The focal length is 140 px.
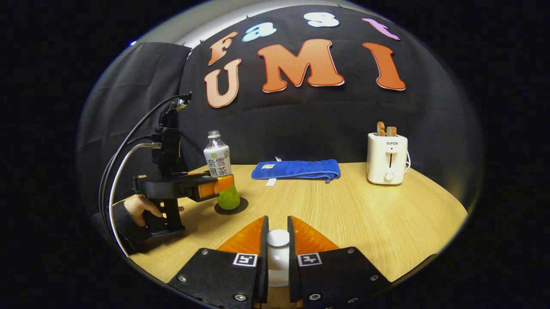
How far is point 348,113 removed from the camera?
47.6 cm

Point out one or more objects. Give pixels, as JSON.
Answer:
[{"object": "teacup lid", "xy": [278, 256]}]

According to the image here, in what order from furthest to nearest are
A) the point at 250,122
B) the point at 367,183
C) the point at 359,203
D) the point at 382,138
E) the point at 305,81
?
the point at 250,122, the point at 305,81, the point at 367,183, the point at 382,138, the point at 359,203

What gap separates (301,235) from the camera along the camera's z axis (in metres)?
0.102

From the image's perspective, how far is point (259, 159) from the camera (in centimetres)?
70.4

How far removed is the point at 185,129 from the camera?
690mm

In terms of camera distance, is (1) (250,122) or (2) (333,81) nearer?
(2) (333,81)

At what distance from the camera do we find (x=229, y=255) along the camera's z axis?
0.065 meters

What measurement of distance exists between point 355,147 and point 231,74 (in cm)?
73.9

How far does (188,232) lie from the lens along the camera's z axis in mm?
195

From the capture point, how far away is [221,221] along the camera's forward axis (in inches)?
9.72

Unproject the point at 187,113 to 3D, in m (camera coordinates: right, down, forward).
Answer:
(-0.551, -0.314, 0.700)

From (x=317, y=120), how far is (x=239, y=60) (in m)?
0.562

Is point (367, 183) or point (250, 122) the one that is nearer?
point (367, 183)

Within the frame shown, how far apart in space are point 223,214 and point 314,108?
0.531 meters

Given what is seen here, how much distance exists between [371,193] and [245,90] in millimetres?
695

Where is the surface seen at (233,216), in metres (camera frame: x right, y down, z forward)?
(-0.090, 0.145, 0.264)

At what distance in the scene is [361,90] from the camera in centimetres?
41.8
